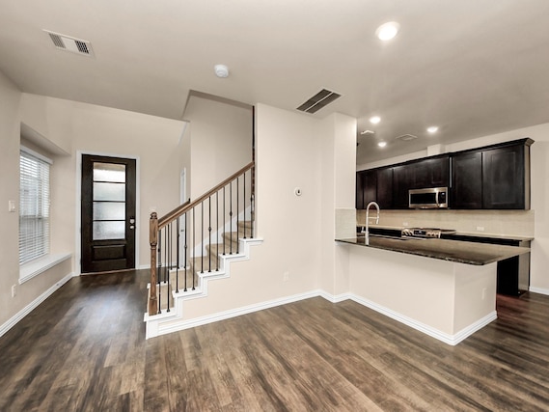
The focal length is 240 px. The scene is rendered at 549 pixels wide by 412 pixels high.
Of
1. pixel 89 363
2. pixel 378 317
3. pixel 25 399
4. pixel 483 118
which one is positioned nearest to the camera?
pixel 25 399

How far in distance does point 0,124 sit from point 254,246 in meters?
2.97

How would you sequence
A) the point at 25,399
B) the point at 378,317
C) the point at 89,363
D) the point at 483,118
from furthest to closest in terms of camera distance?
the point at 483,118 > the point at 378,317 > the point at 89,363 > the point at 25,399

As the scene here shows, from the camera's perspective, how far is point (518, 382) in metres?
1.75

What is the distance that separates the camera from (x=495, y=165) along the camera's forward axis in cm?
386

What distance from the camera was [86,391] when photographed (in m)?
1.85

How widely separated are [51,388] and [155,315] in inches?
34.1

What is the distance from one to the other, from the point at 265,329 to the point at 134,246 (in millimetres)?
4023

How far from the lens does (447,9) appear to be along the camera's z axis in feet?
5.25

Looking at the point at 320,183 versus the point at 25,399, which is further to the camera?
the point at 320,183

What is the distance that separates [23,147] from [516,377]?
6.14 metres

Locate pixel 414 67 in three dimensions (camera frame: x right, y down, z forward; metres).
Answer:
(1.37, -1.36, 2.28)

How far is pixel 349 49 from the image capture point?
206cm

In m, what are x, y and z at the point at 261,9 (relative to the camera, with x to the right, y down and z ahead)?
(-0.08, -1.37, 1.68)

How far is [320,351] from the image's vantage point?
7.35 feet

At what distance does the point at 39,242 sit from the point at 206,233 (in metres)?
2.79

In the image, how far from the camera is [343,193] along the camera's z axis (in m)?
3.50

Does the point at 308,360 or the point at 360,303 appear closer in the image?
the point at 308,360

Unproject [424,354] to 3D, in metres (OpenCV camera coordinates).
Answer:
(1.39, 1.37, 2.15)

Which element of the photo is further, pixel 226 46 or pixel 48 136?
pixel 48 136

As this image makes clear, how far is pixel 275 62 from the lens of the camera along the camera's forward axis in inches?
90.2

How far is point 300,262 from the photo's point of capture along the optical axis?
11.6ft

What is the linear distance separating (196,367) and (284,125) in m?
2.95
